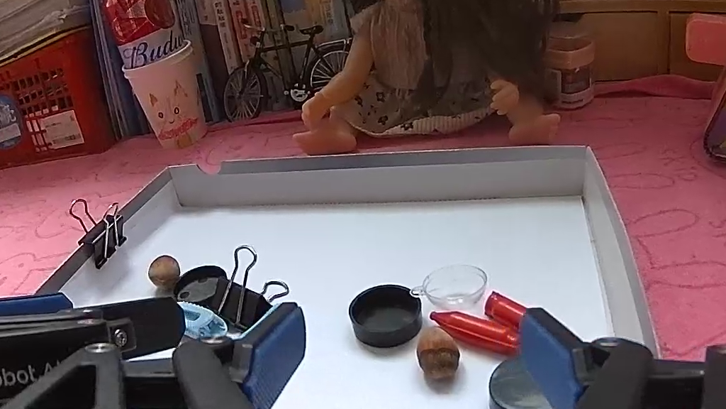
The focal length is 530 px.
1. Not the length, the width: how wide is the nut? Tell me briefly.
1.8 centimeters, roughly.
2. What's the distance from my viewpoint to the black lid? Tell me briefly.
Estimated at 18.4 centimeters.
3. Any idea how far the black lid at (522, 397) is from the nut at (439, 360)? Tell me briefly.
approx 3.8 centimeters
